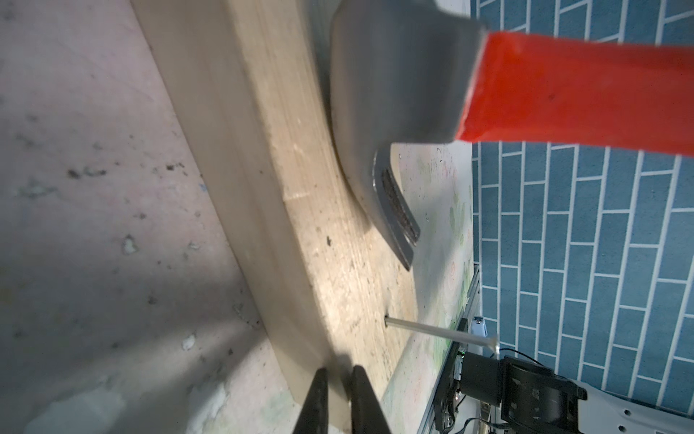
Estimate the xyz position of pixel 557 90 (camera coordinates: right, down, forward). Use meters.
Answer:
(0.062, -0.037, 0.068)

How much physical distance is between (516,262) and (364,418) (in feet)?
2.223

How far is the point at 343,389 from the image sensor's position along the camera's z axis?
9.0 cm

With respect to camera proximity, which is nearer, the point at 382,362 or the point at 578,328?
the point at 382,362

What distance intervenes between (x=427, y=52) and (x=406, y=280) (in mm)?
104

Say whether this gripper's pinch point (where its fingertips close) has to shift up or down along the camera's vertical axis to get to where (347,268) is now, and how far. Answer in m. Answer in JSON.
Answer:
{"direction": "up", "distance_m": 0.038}

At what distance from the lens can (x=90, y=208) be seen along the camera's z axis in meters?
0.065

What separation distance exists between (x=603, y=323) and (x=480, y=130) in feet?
2.397

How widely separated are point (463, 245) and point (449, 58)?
47.9 centimetres

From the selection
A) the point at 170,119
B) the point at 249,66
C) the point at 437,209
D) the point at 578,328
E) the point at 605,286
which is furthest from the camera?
the point at 578,328

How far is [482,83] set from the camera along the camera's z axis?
0.069 m

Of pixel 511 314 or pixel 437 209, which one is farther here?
pixel 511 314

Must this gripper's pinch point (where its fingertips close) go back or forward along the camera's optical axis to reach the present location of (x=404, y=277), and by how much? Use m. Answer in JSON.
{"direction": "forward", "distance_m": 0.041}

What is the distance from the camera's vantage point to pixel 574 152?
0.473 m

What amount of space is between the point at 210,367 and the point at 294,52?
0.338ft

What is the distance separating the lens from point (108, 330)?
0.069 m

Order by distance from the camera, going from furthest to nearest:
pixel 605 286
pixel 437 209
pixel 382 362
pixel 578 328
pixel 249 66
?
1. pixel 578 328
2. pixel 605 286
3. pixel 437 209
4. pixel 382 362
5. pixel 249 66

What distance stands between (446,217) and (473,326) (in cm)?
33.0

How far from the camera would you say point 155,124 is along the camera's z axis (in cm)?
7.5

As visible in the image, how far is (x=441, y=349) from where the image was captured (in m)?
0.366

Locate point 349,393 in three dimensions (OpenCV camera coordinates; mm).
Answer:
(4, 56, 91)

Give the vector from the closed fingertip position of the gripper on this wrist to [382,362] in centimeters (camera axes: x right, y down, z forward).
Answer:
(2.1, 0.7, 2.0)

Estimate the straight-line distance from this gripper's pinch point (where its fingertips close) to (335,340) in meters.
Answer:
0.018

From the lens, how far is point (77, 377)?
0.209 ft

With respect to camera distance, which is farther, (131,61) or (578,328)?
(578,328)

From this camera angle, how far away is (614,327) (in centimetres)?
51.8

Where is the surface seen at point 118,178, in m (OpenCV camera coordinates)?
(-0.063, -0.015, 0.069)
